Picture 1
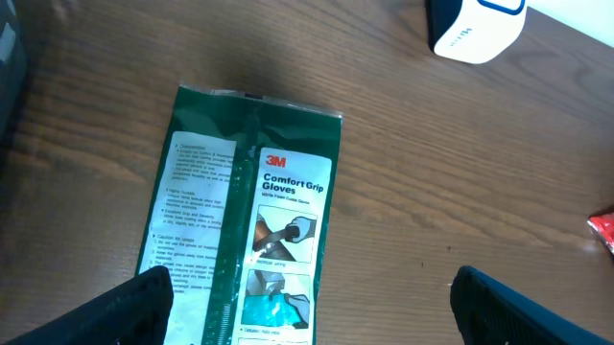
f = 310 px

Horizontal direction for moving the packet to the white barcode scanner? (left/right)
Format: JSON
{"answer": "right"}

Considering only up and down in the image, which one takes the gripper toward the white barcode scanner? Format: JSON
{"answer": "up"}

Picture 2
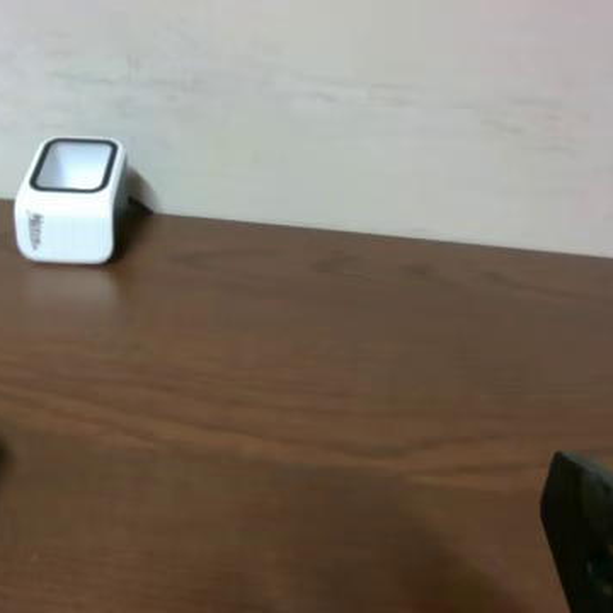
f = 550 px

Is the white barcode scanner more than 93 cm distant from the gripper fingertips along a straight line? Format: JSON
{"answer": false}

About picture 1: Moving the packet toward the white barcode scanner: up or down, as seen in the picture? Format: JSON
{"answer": "up"}

